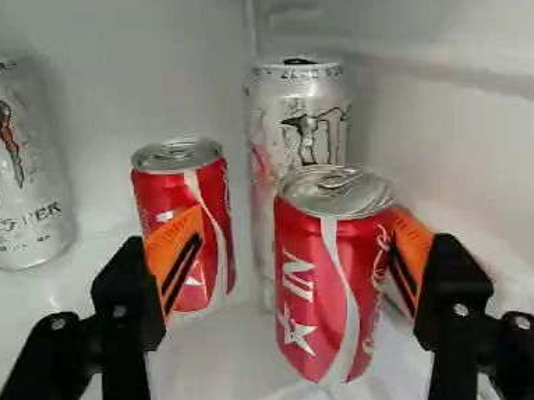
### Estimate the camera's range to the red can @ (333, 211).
141 mm

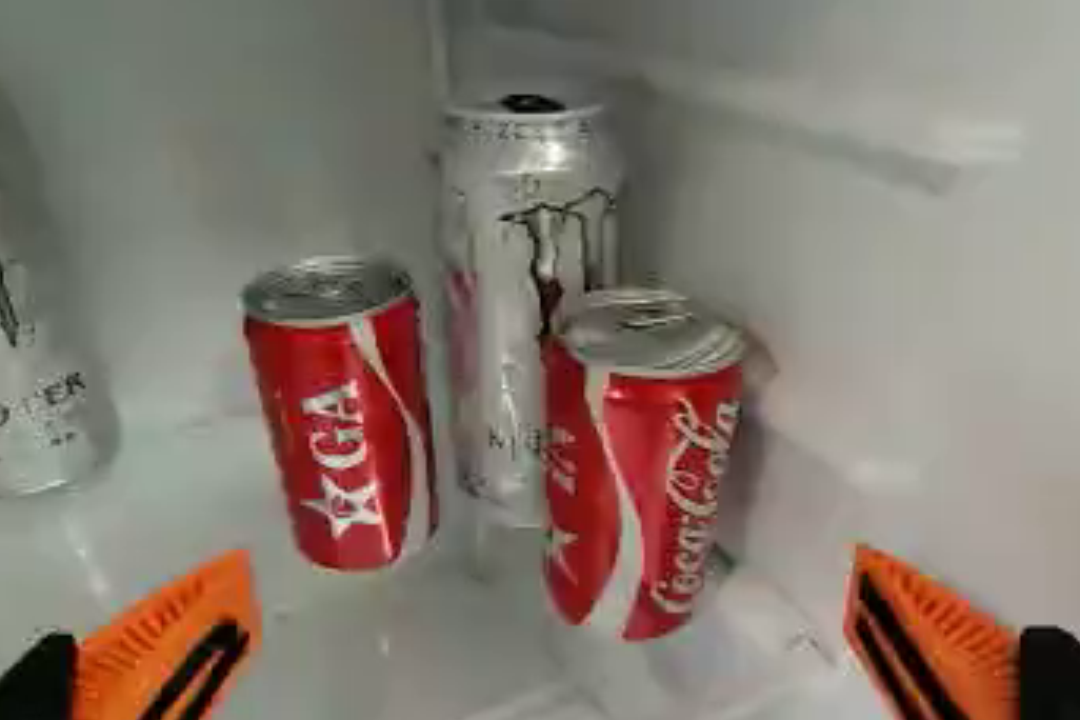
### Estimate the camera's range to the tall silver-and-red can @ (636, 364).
201 mm

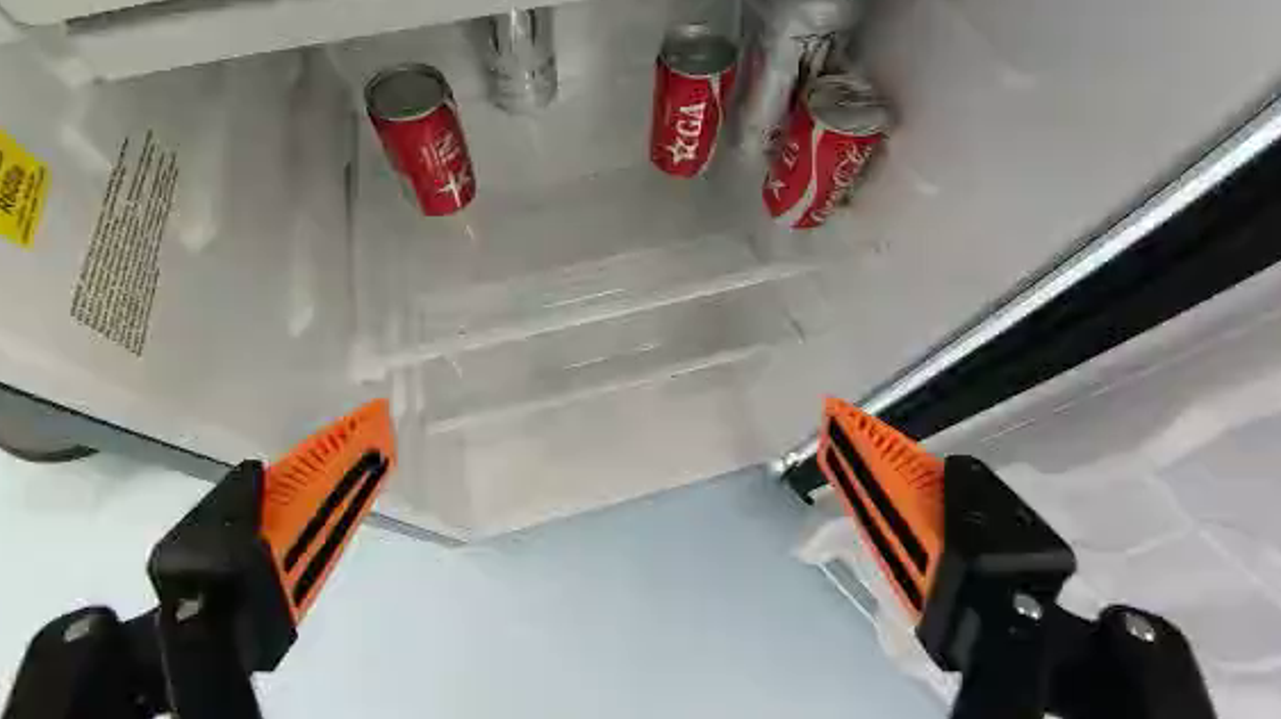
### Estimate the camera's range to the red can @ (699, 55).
374 mm

